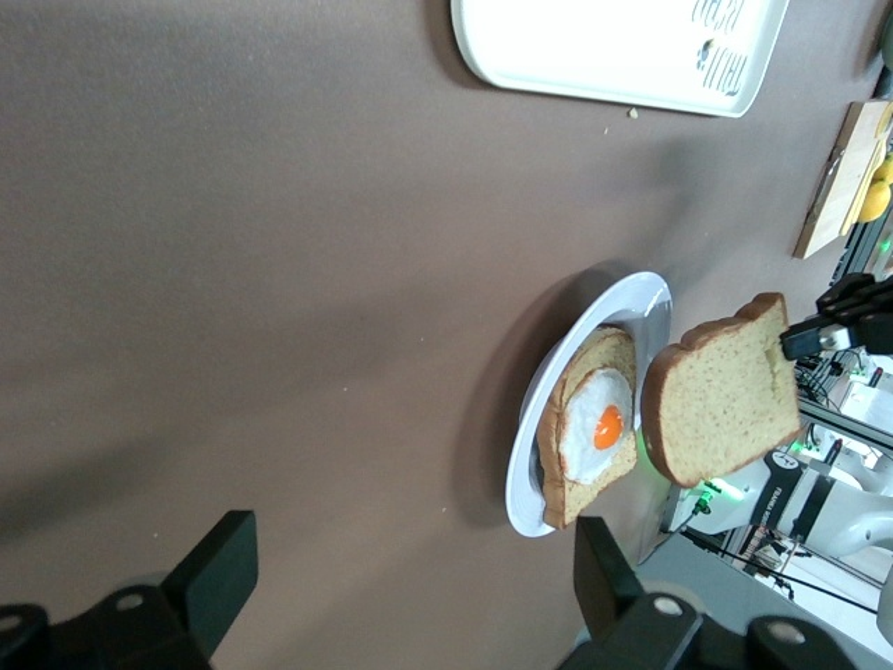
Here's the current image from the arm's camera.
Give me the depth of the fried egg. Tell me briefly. About 406 mm.
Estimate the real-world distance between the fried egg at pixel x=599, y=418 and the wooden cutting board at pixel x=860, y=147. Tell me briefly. approx 801 mm
